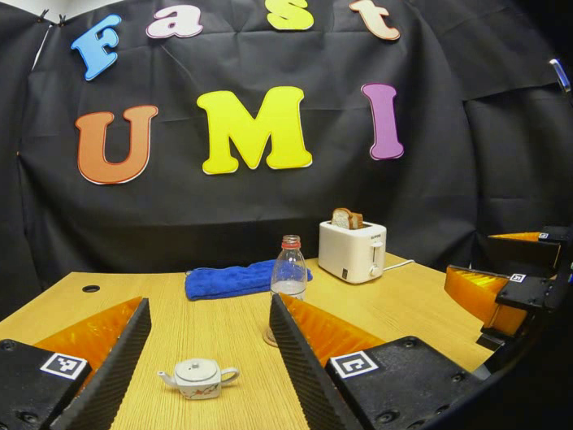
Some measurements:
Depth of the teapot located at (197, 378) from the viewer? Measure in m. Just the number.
0.225
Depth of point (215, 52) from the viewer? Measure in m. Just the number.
0.706
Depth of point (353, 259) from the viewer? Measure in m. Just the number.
0.626
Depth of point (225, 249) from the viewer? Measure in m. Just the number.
0.759
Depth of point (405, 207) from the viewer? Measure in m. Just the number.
0.876
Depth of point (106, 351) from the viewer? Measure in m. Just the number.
0.074
